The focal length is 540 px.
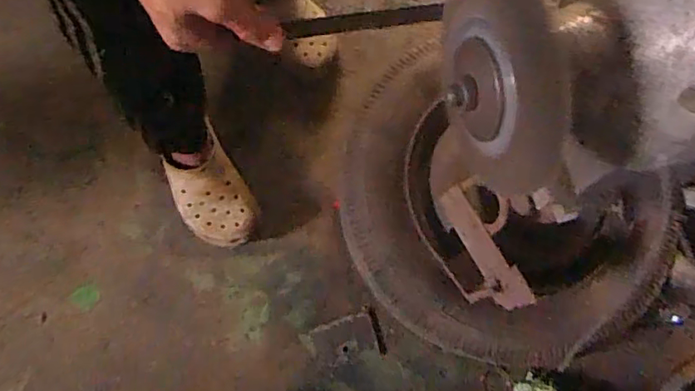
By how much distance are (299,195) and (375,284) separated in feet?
0.701

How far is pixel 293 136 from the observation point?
0.902 m

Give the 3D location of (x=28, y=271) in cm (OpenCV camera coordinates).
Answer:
(-49.4, 11.8, 83.7)

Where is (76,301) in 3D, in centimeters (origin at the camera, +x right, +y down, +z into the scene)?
(-41.3, 16.2, 82.5)

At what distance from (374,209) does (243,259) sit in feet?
0.771

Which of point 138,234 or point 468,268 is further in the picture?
point 138,234

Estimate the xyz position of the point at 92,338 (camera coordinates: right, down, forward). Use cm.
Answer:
(-38.4, 21.5, 81.5)

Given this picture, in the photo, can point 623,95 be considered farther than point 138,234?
No

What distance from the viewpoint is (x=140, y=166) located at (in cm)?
86.5

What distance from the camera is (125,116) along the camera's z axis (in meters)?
0.725

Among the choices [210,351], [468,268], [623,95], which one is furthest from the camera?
[210,351]

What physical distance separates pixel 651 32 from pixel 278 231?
0.650 m

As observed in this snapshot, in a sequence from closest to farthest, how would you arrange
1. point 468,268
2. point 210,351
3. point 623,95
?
point 623,95, point 468,268, point 210,351

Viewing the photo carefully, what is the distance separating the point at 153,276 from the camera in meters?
0.846

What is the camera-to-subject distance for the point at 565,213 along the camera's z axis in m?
0.511

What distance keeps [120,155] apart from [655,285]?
861 millimetres

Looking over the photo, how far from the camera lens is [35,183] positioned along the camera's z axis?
892 millimetres

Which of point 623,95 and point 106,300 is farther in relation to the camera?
point 106,300

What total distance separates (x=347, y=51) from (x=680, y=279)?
0.624 m

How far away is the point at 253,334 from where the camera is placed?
833mm

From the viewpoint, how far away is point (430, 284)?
2.478ft

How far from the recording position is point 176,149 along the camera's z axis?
0.782m

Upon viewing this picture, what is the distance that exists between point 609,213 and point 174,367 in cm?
67.2
